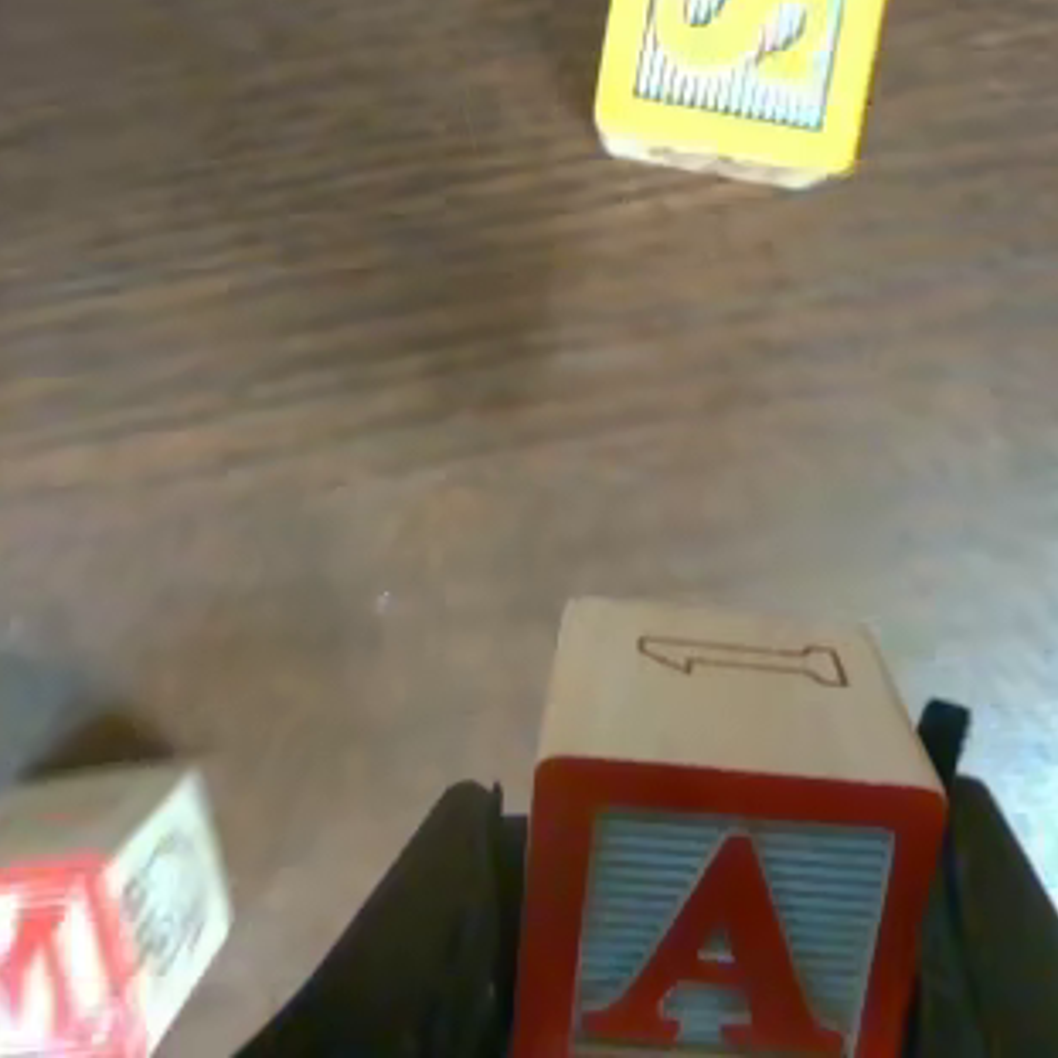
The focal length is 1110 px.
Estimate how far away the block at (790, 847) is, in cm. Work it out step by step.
Physical size ≈ 2.7 cm
Edges: (533, 825), (936, 860)
Size in pixels = √((936 − 533)² + (860 − 825)²) = 405 px
Depth = focal length × physical size ÷ size in pixels = 1110 × 2.7 ÷ 405 = 7.4 cm
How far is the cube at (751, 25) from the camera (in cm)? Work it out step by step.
Physical size ≈ 2.9 cm
Edges: (615, 0), (876, 49)
Size in pixels = √((876 − 615)² + (49 − 0)²) = 266 px
Depth = focal length × physical size ÷ size in pixels = 1110 × 2.9 ÷ 266 = 12.1 cm
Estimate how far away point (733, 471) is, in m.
0.162
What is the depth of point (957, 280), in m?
0.157
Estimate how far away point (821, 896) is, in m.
0.073
